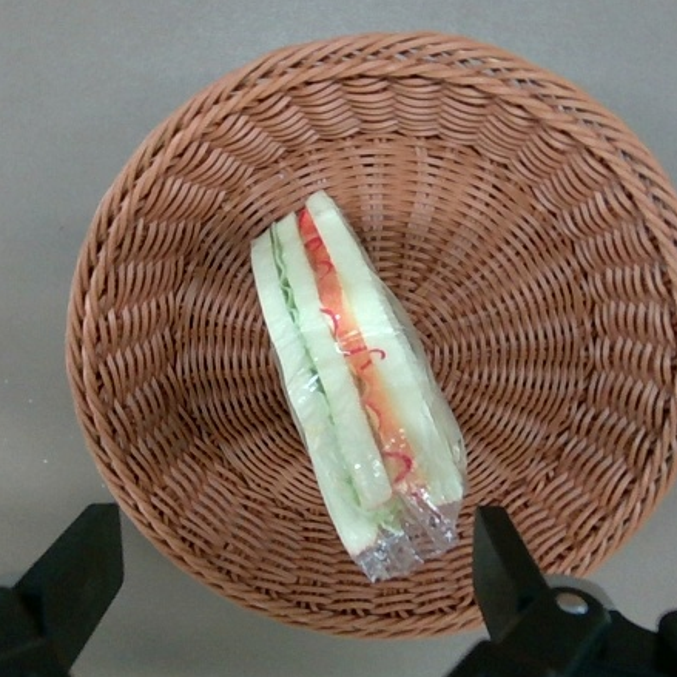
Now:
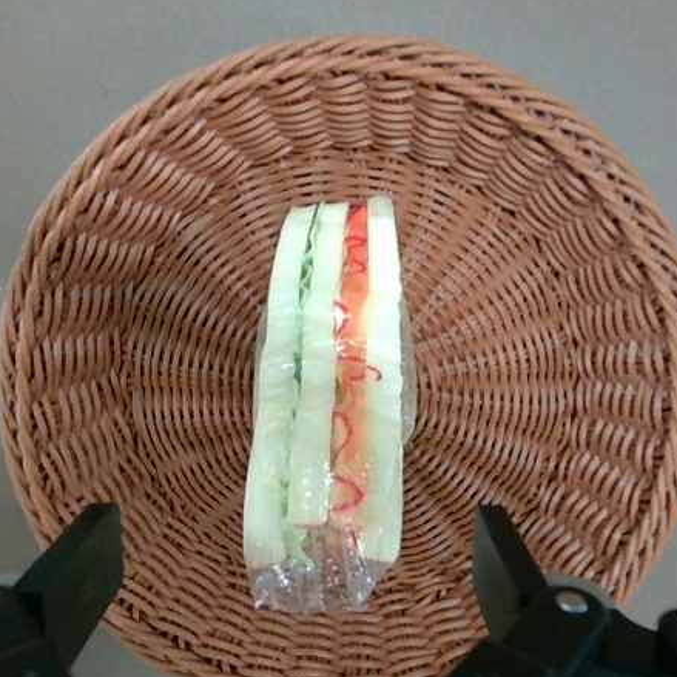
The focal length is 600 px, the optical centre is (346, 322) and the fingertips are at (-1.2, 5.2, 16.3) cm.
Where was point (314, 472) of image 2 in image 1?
[363, 465]
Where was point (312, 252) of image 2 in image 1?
[284, 274]
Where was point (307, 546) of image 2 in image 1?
[387, 522]
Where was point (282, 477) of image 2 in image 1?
[344, 476]
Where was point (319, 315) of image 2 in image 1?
[314, 327]
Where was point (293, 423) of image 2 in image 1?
[334, 429]
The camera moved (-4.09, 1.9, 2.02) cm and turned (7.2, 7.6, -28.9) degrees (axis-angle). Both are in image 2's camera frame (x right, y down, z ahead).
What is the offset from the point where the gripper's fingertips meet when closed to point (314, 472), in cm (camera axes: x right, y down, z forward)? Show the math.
In image 1: (363, 465)
Lens distortion: small
With the camera's turn undone = (363, 465) rotated by (-7.2, -7.6, 28.9) degrees = (191, 516)
Shift in x = 191 − 314 = -123 px
Pixels from centre = 191 − 346 = -155 px
Depth = (focal length × move right − pixels from centre × move ahead) ÷ shift = (600 × (-4.09) − (-155) × 2.02) ÷ (-123) = (-2454 − (-313.1)) ÷ (-123) = -2140.9 ÷ (-123) = 17.4 cm
Right of the camera = (x − centre x) × depth ÷ focal length = (314 − 346) × 17.4 ÷ 600 = -0.9 cm
Down from the camera = (y − centre y) × depth ÷ focal length = (472 − 322) × 17.4 ÷ 600 = 4.3 cm
From the fingertips = (right, down, depth) − fingertips = (-0.9, 4.3, 17.4) − (-1.2, 5.2, 16.3) = (0.3, -0.9, 1.1) cm
Between the fingers? maybe
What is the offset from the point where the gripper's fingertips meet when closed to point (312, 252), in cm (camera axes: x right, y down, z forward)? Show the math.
In image 1: (284, 274)
Lens distortion: small
With the camera's turn undone = (284, 274) rotated by (-7.2, -7.6, 28.9) degrees = (219, 302)
Shift in x = 219 − 312 = -93 px
Pixels from centre = 219 − 346 = -127 px
Depth = (focal length × move right − pixels from centre × move ahead) ÷ shift = (600 × (-4.09) − (-127) × 2.02) ÷ (-93) = (-2454 − (-256.54)) ÷ (-93) = -2197.46 ÷ (-93) = 23.6 cm
Right of the camera = (x − centre x) × depth ÷ focal length = (312 − 346) × 23.6 ÷ 600 = -1.3 cm
Down from the camera = (y − centre y) × depth ÷ focal length = (252 − 322) × 23.6 ÷ 600 = -2.8 cm
From the fingertips = (right, down, depth) − fingertips = (-1.3, -2.8, 23.6) − (-1.2, 5.2, 16.3) = (-0.1, -8.0, 7.3) cm
Between the fingers? no
